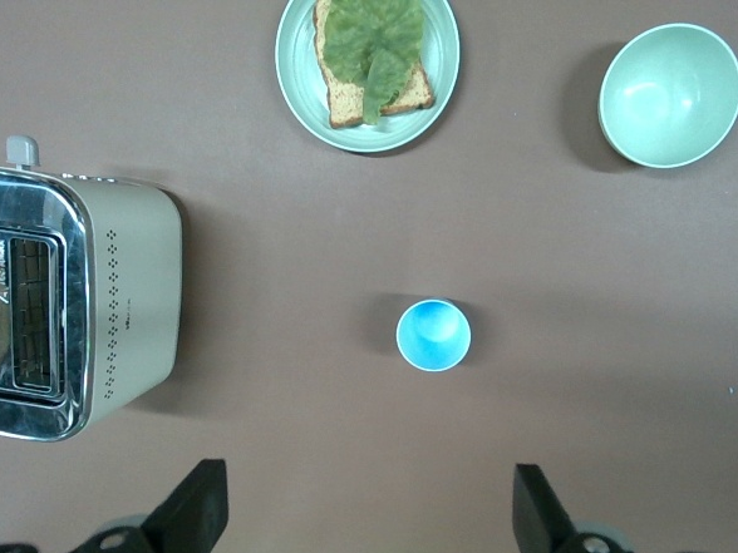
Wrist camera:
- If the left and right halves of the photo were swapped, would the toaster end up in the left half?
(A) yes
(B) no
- B
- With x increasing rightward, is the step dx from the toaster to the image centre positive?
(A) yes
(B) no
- A
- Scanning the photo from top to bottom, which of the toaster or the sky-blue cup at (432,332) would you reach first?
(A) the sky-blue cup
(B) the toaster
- B
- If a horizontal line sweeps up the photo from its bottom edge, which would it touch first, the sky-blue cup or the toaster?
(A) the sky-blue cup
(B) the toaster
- A
